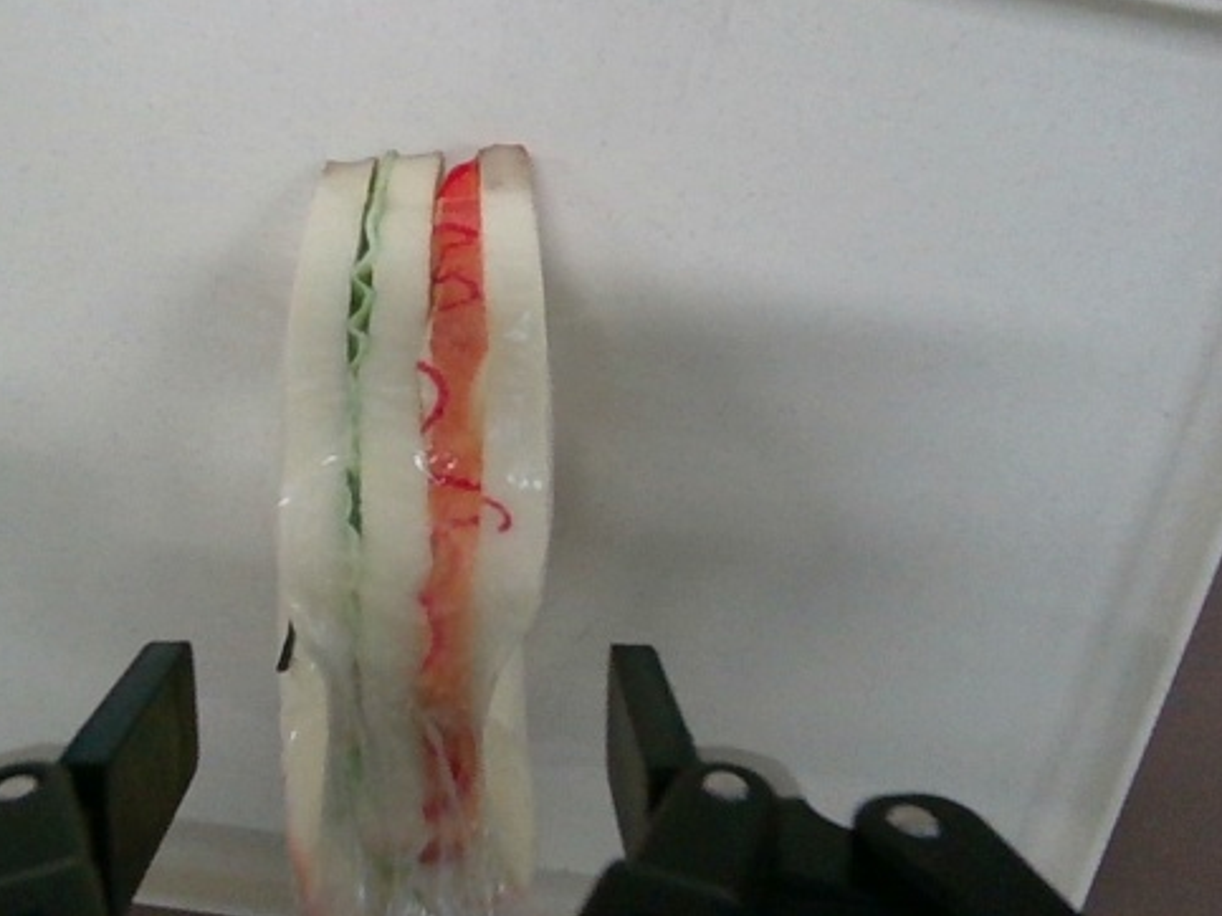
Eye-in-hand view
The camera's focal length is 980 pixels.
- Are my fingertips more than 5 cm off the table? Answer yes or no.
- Yes.
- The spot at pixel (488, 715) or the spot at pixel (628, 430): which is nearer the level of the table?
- It's the spot at pixel (628, 430).
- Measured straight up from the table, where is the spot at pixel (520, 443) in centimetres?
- It's 7.2 cm up.
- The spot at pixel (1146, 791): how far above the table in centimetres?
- Its height is 0.0 cm.
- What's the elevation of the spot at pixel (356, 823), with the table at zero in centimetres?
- Its height is 9.4 cm.
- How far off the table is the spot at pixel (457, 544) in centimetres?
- It's 8.3 cm up.
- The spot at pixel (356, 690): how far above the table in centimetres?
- Its height is 9.0 cm.
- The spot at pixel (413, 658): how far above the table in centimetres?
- It's 8.8 cm up.
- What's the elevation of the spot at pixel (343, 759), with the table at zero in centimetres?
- Its height is 9.2 cm.
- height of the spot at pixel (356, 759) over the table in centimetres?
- Its height is 9.2 cm.
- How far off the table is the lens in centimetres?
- It's 22.7 cm up.
